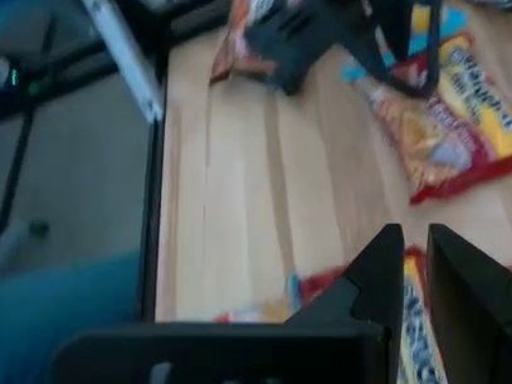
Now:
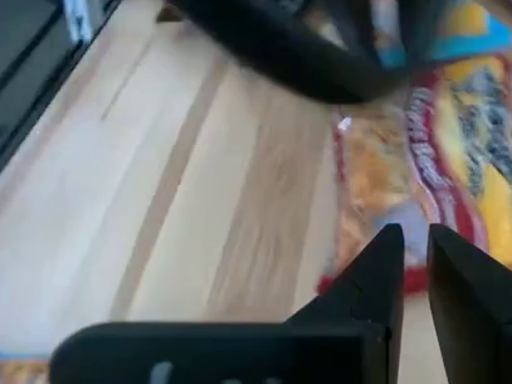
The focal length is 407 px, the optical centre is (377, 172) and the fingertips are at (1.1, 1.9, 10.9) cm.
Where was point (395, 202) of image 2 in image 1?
[435, 142]
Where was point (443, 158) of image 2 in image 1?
[452, 109]
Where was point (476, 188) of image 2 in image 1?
[476, 120]
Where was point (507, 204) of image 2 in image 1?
[497, 123]
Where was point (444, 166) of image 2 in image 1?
[455, 114]
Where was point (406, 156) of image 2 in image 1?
[431, 116]
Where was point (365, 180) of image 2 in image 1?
[413, 136]
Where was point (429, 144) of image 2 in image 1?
[441, 103]
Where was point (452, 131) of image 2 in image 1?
[451, 93]
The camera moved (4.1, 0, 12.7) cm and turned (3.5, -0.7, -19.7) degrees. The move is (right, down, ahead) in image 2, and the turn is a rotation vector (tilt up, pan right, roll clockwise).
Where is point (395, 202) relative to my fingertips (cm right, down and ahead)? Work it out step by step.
Match in image 1: (435, 142)
Lens distortion: small
Without the rotation = (435, 142) rotated by (-3.5, 0.7, 19.7) degrees = (442, 189)
Shift in x = 442 - 395 = 47 px
Pixels from centre = 442 - 377 = 65 px
Depth = (focal length · move right - pixels from centre · move ahead) / shift = (407 · 4.1 - 65 · 12.7) / 47 = (1668.7 - 825.5) / 47 = 843.2 / 47 = 17.9 cm
Right of the camera = (x - centre x) · depth / focal length = (395 - 377) · 17.9 / 407 = 0.8 cm
Down from the camera = (y - centre y) · depth / focal length = (202 - 172) · 17.9 / 407 = 1.3 cm
From the fingertips = (right, down, depth) - fingertips = (0.8, 1.3, 17.9) - (1.1, 1.9, 10.9) = (-0.3, -0.6, 7.0) cm
Would closing now pinch that exact spot? no
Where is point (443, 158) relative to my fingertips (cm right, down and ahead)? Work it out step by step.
Match in image 1: (452, 109)
Lens distortion: small
Without the rotation = (452, 109) rotated by (-3.5, 0.7, 19.7) degrees = (469, 163)
Shift in x = 469 - 443 = 26 px
Pixels from centre = 469 - 377 = 92 px
Depth = (focal length · move right - pixels from centre · move ahead) / shift = (407 · 4.1 - 92 · 12.7) / 26 = (1668.7 - 1168.4) / 26 = 500.3 / 26 = 19.2 cm
Right of the camera = (x - centre x) · depth / focal length = (443 - 377) · 19.2 / 407 = 3.1 cm
Down from the camera = (y - centre y) · depth / focal length = (158 - 172) · 19.2 / 407 = -0.7 cm
From the fingertips = (right, down, depth) - fingertips = (3.1, -0.7, 19.2) - (1.1, 1.9, 10.9) = (2.0, -2.6, 8.3) cm
Would closing now pinch that exact spot? no
